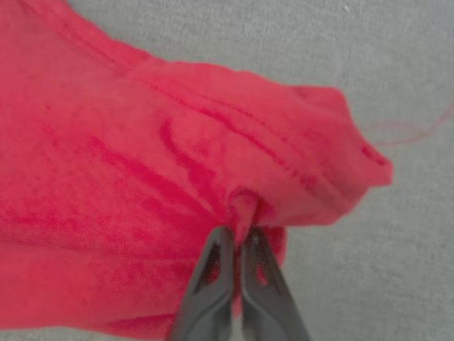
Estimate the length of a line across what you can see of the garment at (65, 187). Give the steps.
Real size ≈ 14.7 cm
Opposite edges: (61, 324), (71, 9)
Apparent size = sqrt((71 - 61)^2 + (324 - 9)^2) = 315 px
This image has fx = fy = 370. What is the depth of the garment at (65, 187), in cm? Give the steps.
Depth = focal length * real size / apparent size = 370 * 14.7 / 315 = 17.3 cm
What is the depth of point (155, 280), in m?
0.17
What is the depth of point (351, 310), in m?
0.19
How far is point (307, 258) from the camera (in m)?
0.19
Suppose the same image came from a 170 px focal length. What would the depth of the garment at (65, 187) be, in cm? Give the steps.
Depth = focal length * real size / apparent size = 170 * 14.7 / 315 = 7.9 cm
